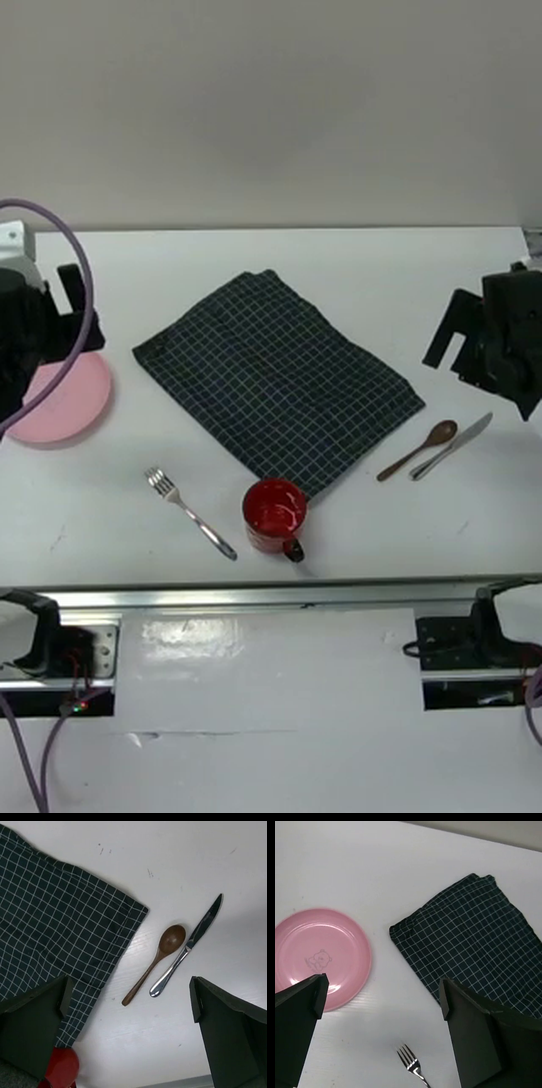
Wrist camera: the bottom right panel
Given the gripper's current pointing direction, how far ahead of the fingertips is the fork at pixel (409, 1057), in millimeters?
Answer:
Approximately 31 mm.
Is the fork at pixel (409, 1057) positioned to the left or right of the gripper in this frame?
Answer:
My answer: right.
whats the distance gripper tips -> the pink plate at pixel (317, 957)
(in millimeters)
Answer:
The fingertips are 310 mm from the pink plate at pixel (317, 957).
